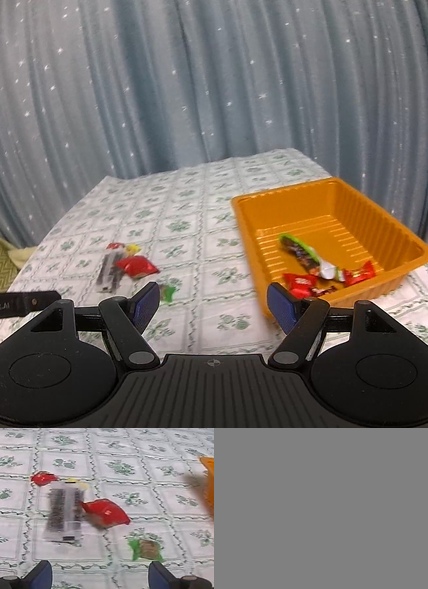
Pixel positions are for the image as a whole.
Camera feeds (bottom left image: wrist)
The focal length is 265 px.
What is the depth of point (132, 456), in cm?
51.2
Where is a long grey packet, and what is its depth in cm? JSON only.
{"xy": [64, 514], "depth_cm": 32.3}
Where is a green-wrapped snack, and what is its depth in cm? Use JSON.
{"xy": [146, 549], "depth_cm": 33.0}
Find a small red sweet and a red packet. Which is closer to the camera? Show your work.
Small red sweet: at (43, 478), depth: about 40.0 cm
Red packet: at (106, 512), depth: about 32.3 cm
Compare the depths: 32.3 < 40.0
Closer: red packet
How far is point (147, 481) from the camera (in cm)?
45.7
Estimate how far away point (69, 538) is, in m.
0.31
